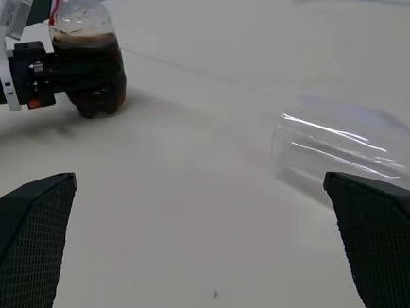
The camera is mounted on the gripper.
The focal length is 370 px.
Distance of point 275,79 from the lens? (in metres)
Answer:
Around 0.454 metres.
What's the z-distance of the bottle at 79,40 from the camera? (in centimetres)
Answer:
Around 35.8 centimetres.
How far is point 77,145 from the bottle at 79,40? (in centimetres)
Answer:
Around 10.4 centimetres.
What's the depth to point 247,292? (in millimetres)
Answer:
Around 233 millimetres.
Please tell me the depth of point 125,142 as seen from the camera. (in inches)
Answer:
Around 14.3 inches.
